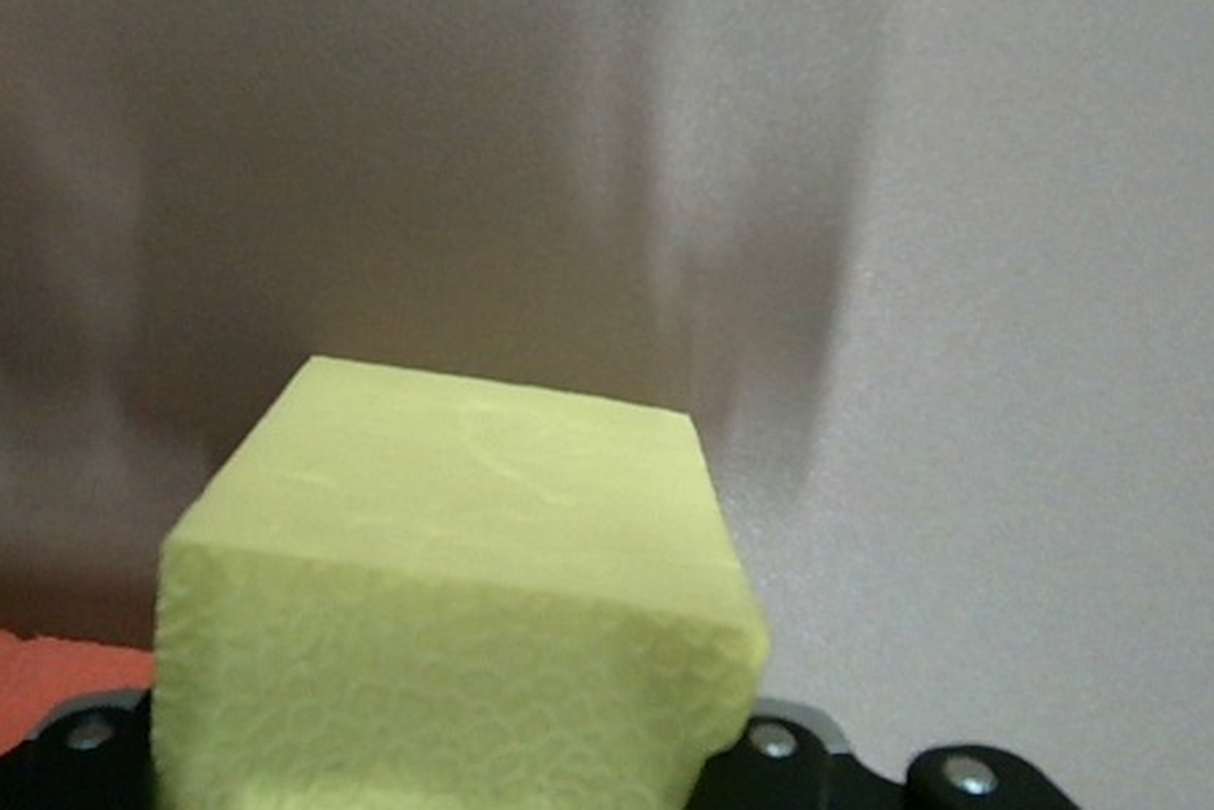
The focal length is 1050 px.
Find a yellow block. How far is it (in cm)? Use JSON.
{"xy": [467, 641], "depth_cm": 10.1}
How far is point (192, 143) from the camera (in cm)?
15.2
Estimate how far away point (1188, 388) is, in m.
0.16
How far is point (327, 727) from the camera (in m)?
0.10
